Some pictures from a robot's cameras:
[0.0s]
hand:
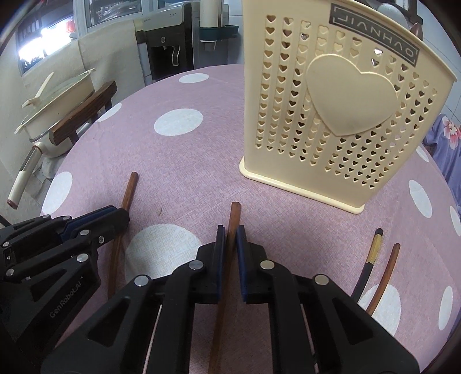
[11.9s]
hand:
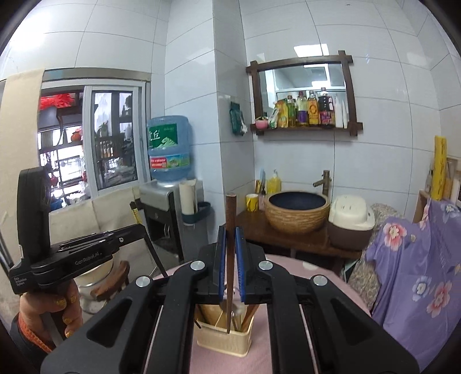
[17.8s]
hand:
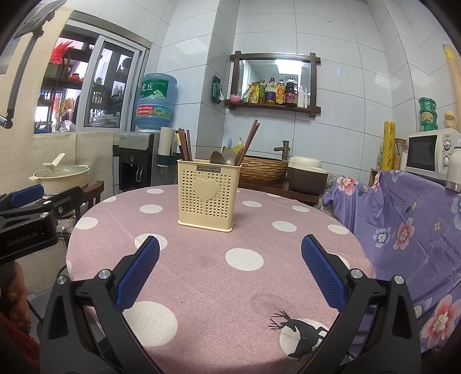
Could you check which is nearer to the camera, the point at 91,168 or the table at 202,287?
the table at 202,287
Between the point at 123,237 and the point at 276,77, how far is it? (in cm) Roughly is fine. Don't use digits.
one hundred forty-nine centimetres
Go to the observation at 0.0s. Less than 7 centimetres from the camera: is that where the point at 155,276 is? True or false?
false
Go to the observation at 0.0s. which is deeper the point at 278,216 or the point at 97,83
the point at 97,83
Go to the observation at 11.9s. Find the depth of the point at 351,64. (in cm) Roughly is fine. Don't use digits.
seventy-three centimetres
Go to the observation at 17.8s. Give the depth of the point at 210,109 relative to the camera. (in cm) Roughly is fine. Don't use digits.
one hundred twenty-one centimetres
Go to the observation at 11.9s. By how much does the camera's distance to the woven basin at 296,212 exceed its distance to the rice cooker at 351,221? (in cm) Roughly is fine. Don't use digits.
twenty centimetres
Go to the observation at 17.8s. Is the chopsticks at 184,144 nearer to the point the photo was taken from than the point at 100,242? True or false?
false
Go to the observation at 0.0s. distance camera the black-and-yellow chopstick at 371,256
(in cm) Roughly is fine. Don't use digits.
eleven centimetres
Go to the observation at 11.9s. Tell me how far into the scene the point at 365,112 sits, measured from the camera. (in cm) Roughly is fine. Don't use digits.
seventy-nine centimetres
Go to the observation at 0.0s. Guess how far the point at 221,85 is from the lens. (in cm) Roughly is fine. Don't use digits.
thirty centimetres
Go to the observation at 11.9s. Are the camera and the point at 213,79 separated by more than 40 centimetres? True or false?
true
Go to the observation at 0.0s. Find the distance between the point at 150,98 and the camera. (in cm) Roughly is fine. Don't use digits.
twenty-eight centimetres
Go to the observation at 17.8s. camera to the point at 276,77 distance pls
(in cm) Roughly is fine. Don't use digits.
one hundred twenty-three centimetres
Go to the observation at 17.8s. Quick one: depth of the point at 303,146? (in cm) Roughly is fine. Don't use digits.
one hundred twenty-six centimetres
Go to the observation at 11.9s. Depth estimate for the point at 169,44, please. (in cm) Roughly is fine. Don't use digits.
one hundred two centimetres
